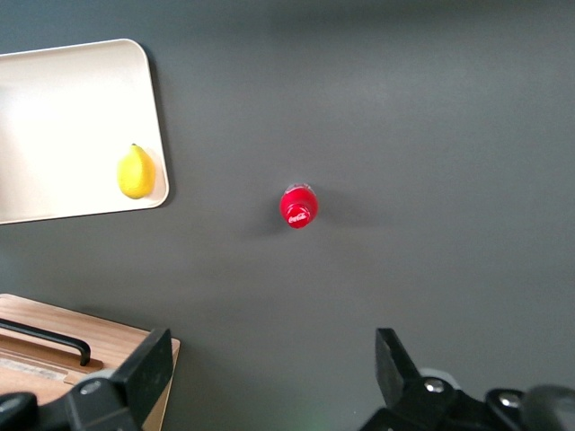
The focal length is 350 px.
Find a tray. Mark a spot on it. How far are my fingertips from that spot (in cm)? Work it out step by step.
Where the fingertips would meet: pixel (269, 334), depth: about 15.5 cm
Tray: pixel (76, 103), depth: about 55.4 cm
Forward = object depth - fingertip depth = 55.4 - 15.5 = 39.9 cm
Right of the fingertips: about -33.7 cm
Down from the fingertips: about -23.5 cm
Distance = sqrt(forward^2 + right^2 + down^2) = sqrt(39.9^2 + (-33.7)^2 + (-23.5)^2) = 57.3 cm
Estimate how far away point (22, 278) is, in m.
0.607
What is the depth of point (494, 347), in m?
0.604
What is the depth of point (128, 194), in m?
0.548
